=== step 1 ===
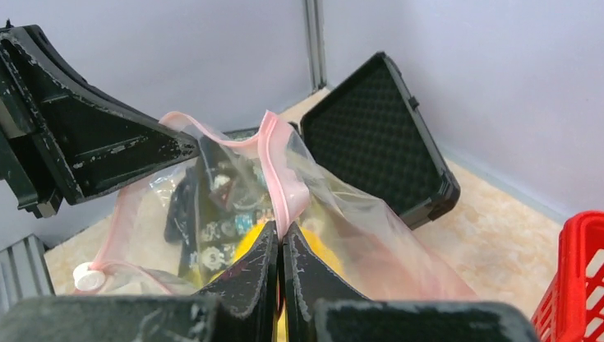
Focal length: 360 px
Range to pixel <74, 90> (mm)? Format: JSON {"value_mm": 194}
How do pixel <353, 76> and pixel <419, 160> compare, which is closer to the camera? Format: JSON {"value": "pixel <419, 160>"}
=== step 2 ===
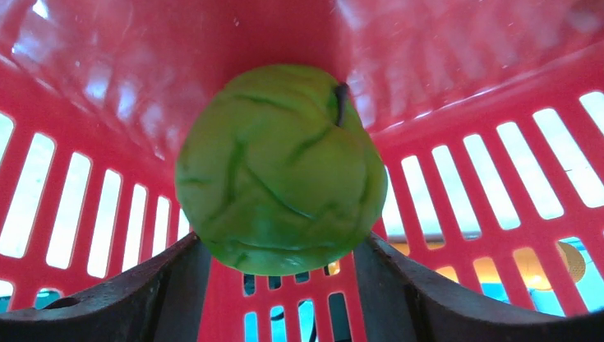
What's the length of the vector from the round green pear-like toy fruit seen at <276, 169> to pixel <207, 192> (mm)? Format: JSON {"value_mm": 22}
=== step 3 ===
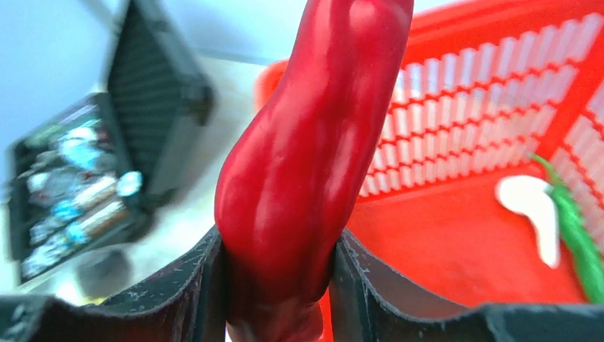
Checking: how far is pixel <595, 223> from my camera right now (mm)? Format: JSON {"value_mm": 367}
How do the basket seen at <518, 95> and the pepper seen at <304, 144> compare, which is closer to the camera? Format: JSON {"value": "pepper"}
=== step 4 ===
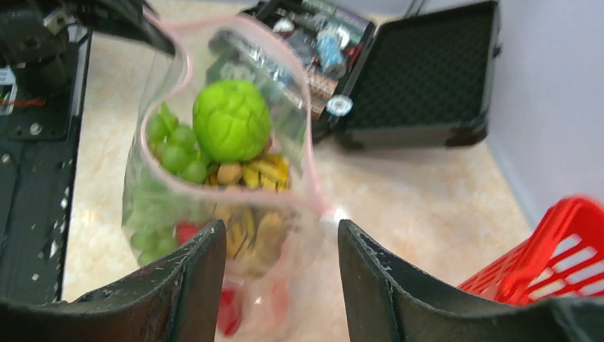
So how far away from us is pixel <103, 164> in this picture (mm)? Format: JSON {"value_mm": 484}
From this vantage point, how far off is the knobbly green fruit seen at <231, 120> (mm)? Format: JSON {"value_mm": 270}
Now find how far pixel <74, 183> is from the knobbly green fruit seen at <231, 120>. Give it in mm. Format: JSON {"value_mm": 322}
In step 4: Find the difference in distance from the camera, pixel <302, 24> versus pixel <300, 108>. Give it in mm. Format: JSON {"value_mm": 400}
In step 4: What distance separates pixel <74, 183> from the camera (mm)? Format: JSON {"value_mm": 464}
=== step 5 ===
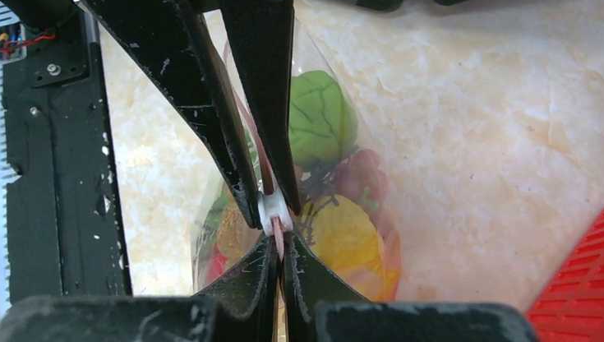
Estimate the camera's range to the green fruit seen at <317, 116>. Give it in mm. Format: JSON {"value_mm": 253}
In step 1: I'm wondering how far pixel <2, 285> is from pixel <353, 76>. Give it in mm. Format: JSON {"value_mm": 727}
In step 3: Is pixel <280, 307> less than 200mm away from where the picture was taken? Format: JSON {"value": true}
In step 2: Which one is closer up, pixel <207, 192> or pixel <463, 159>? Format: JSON {"value": "pixel <207, 192>"}
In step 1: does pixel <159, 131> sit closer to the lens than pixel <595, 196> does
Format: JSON {"value": true}
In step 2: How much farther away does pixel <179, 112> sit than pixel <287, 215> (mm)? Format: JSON {"value_mm": 41}
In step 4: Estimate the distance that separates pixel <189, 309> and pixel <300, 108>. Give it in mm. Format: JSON {"value_mm": 192}
